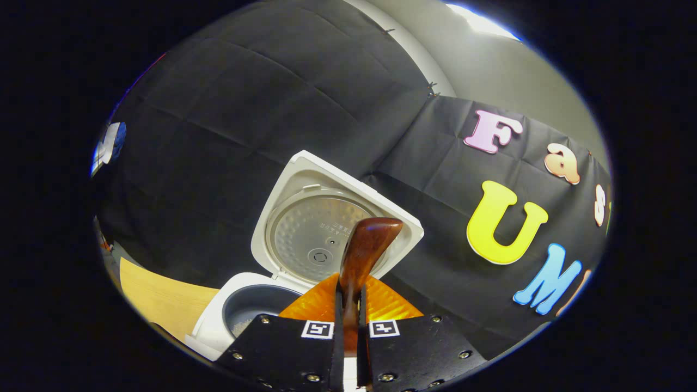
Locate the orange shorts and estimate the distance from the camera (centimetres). not visible
Which one is more in the foreground, pixel (x=271, y=165) or the lid? the lid
